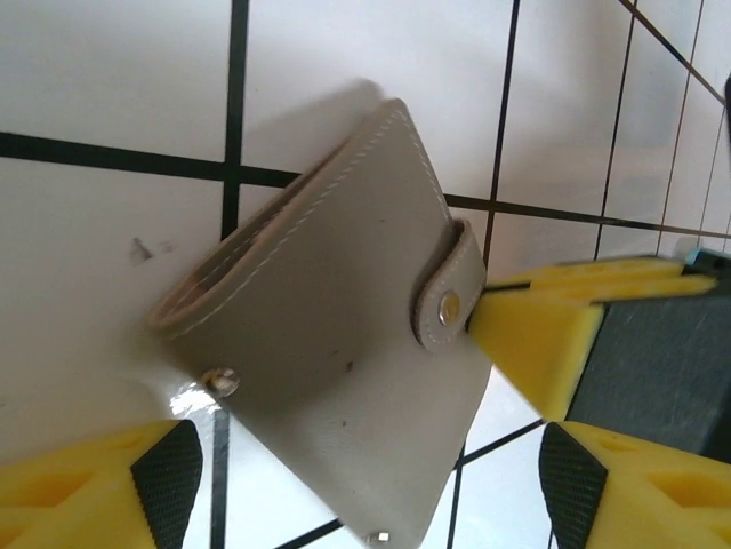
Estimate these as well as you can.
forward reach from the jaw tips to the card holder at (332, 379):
13 millimetres.
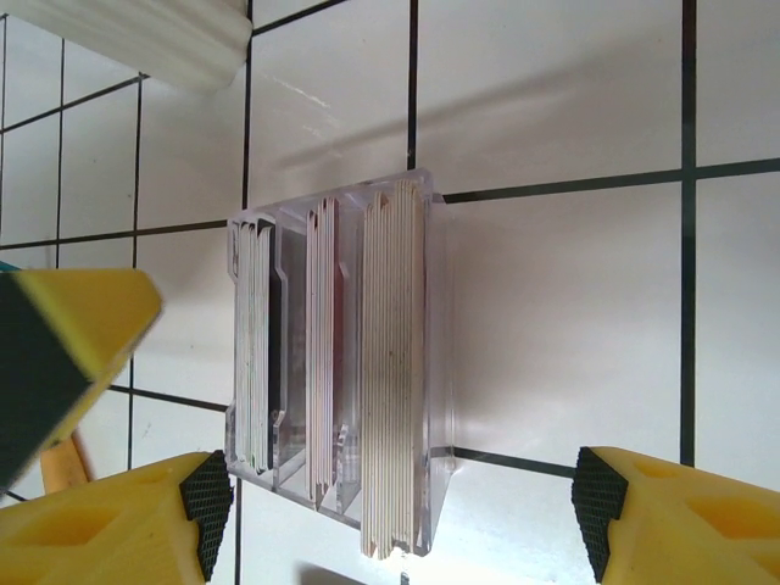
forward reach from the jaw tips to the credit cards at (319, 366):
56 millimetres.
